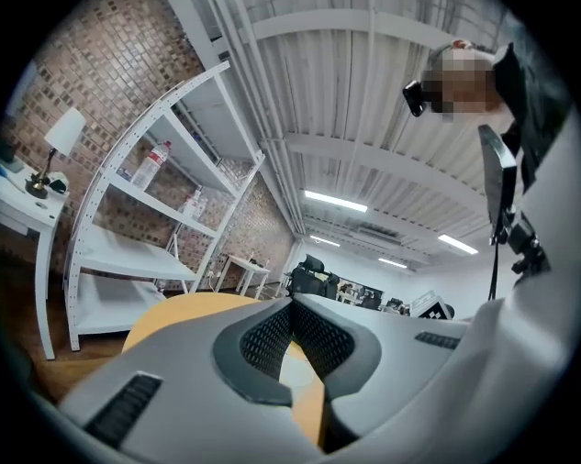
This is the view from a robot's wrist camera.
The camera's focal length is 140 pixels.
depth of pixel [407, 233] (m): 2.64
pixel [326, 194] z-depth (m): 2.24
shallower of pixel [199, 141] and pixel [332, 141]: pixel [199, 141]
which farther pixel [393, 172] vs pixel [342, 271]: pixel [342, 271]
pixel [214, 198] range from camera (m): 1.60
